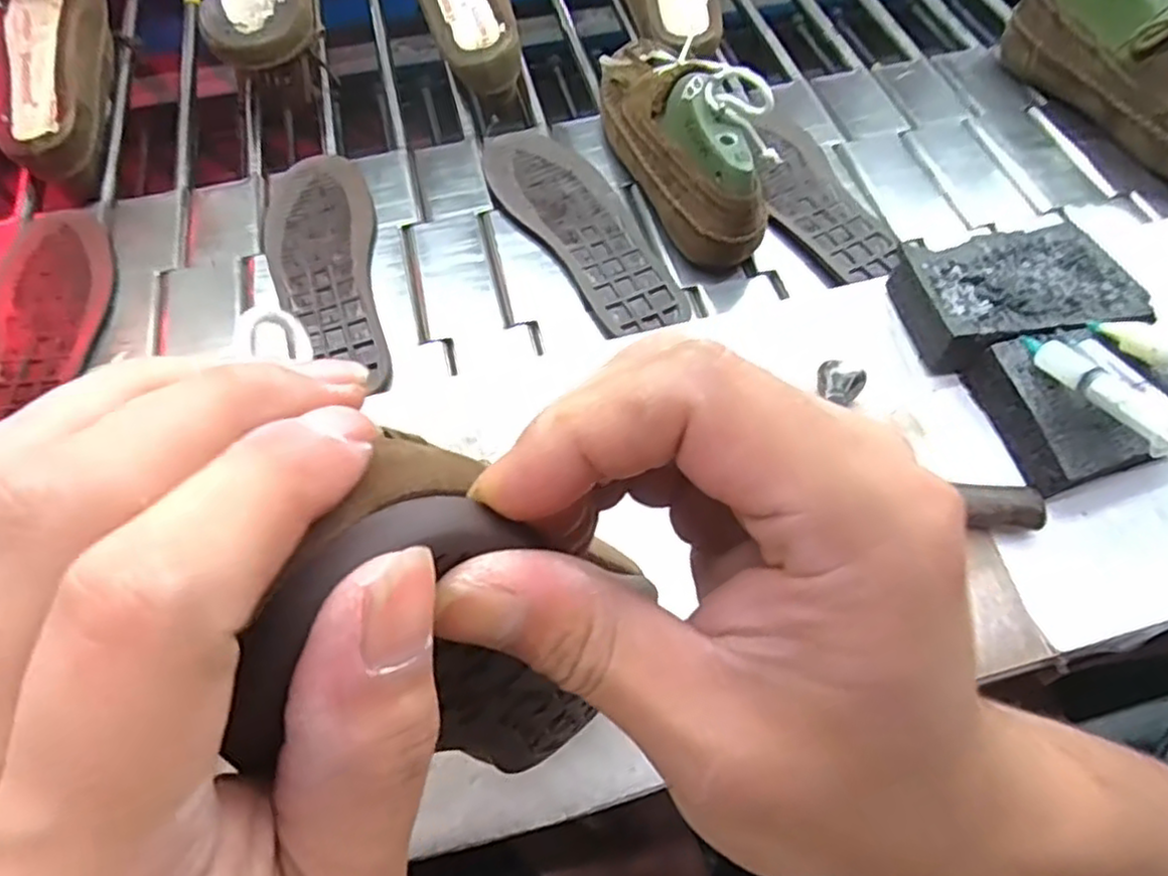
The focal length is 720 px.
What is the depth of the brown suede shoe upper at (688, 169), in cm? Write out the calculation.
Endpoints: (702, 58), (703, 269)
Real size ≈ 16.8 cm
Size in the image = sqrt((703 - 702)^2 + (269 - 58)^2) = 211 px
Distance = focal length * real size / size in the image = 720 * 16.8 / 211 = 57.3 cm
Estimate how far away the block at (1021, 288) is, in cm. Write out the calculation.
Endpoints: (899, 318), (1116, 261)
Real size ≈ 13.9 cm
Size in the image = sqrt((1116 - 899)^2 + (318 - 261)^2) = 224 px
Distance = focal length * real size / size in the image = 720 * 13.9 / 224 = 44.7 cm
